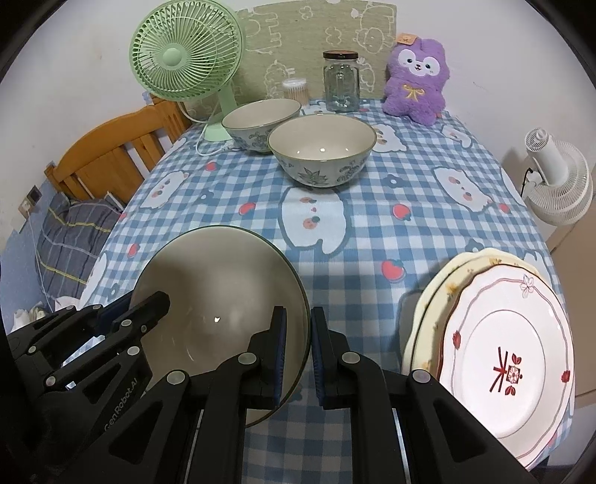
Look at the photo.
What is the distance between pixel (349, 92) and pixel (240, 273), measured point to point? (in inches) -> 17.0 inches
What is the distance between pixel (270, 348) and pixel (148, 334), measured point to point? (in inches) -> 4.2 inches
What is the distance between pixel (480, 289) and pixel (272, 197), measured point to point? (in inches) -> 9.8 inches
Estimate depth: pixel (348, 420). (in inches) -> 5.6 inches
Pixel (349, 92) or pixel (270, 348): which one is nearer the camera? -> pixel (270, 348)
